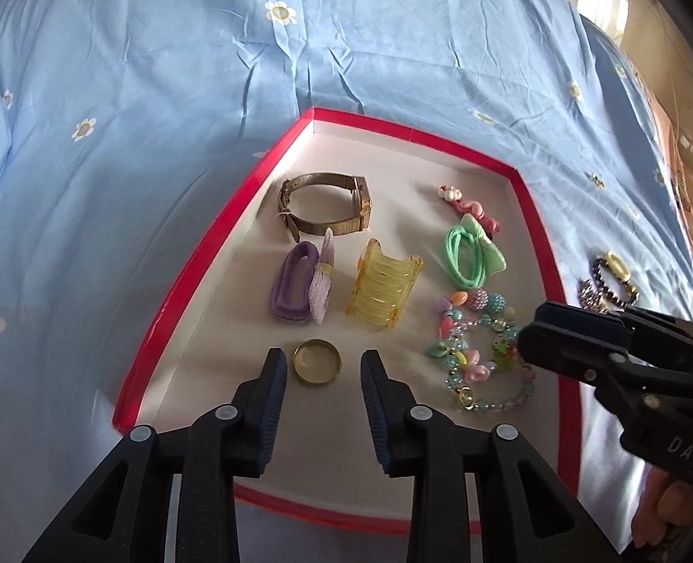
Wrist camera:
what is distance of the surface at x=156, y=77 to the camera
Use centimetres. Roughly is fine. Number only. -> 26
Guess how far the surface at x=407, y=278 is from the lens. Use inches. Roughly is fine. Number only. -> 5
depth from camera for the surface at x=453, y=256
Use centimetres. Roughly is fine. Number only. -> 17
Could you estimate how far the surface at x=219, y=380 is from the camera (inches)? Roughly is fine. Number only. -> 5
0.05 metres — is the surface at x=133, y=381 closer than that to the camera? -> no
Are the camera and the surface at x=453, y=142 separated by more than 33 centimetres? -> no
